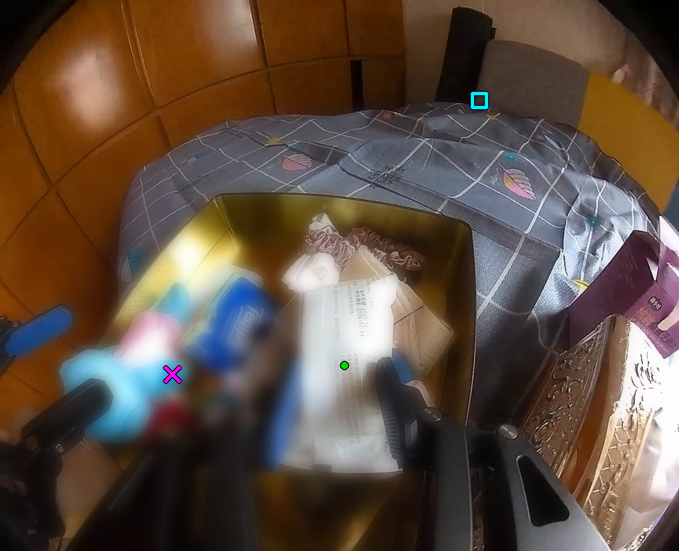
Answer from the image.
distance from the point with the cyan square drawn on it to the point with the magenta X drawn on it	1052mm
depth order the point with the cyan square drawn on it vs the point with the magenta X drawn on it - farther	the point with the cyan square drawn on it
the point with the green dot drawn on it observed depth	119mm
